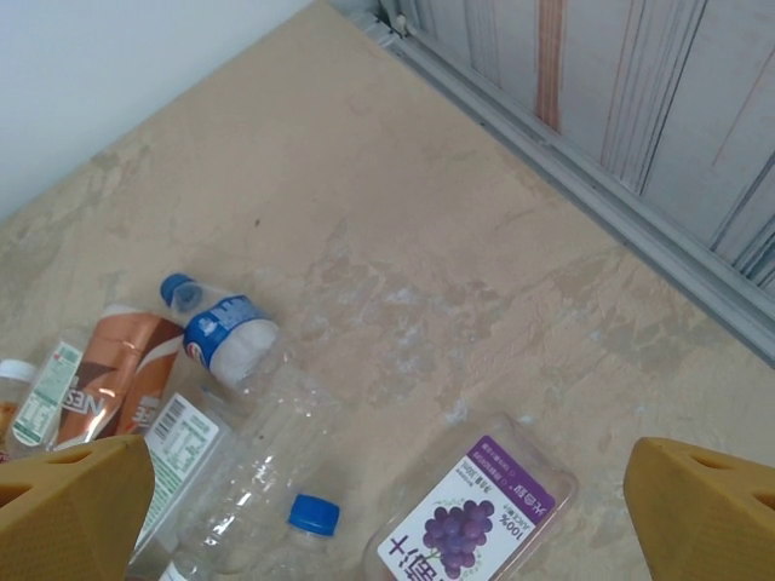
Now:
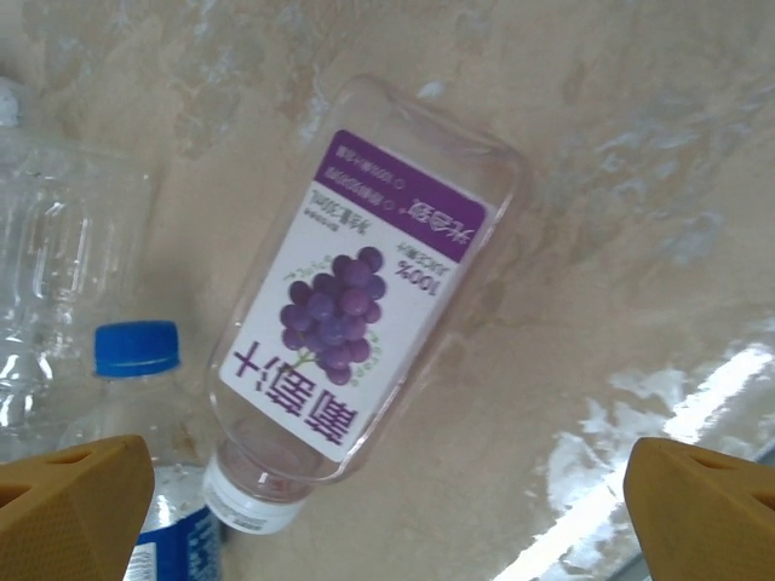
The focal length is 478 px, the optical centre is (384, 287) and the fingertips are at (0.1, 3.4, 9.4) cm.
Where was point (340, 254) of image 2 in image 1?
[470, 499]
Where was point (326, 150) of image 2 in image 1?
[476, 442]
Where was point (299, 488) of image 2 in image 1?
out of view
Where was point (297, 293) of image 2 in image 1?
[439, 514]
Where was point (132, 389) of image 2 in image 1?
[300, 539]
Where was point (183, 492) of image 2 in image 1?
out of view
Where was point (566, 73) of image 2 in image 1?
[601, 436]
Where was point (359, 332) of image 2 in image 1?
[470, 548]
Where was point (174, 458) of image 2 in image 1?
out of view
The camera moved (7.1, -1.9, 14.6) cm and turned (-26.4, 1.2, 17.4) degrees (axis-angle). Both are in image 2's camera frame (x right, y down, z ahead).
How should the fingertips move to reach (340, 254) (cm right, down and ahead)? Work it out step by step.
Match in image 1: (470, 499)
Lens distortion: small
With the camera's turn undone = (470, 499) rotated by (26.4, -1.2, -17.4) degrees = (476, 239)
Parallax in x = 476 - 340 = 136 px
Pixels from centre = 476 - 384 = 92 px
Depth = (focal length * move right - pixels from centre * move ahead) / parallax = (478 * 7.1 - 92 * 14.6) / 136 = (3393.8 - 1343.2) / 136 = 2050.6 / 136 = 15.1 cm
Right of the camera = (x - centre x) * depth / focal length = (340 - 384) * 15.1 / 478 = -1.4 cm
Down from the camera = (y - centre y) * depth / focal length = (254 - 287) * 15.1 / 478 = -1.0 cm
Offset = (right, down, depth) - fingertips = (-1.4, -1.0, 15.1) - (0.1, 3.4, 9.4) = (-1.5, -4.4, 5.7) cm
Between the fingers? no
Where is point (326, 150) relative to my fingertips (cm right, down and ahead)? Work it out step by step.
Match in image 1: (476, 442)
Lens distortion: small
With the camera's turn undone = (476, 442) rotated by (26.4, -1.2, -17.4) degrees = (471, 187)
Parallax in x = 471 - 326 = 145 px
Pixels from centre = 471 - 384 = 87 px
Depth = (focal length * move right - pixels from centre * move ahead) / parallax = (478 * 7.1 - 87 * 14.6) / 145 = (3393.8 - 1270.2) / 145 = 2123.6 / 145 = 14.6 cm
Right of the camera = (x - centre x) * depth / focal length = (326 - 384) * 14.6 / 478 = -1.8 cm
Down from the camera = (y - centre y) * depth / focal length = (150 - 287) * 14.6 / 478 = -4.2 cm
Offset = (right, down, depth) - fingertips = (-1.8, -4.2, 14.6) - (0.1, 3.4, 9.4) = (-1.9, -7.6, 5.2) cm
Between the fingers? no
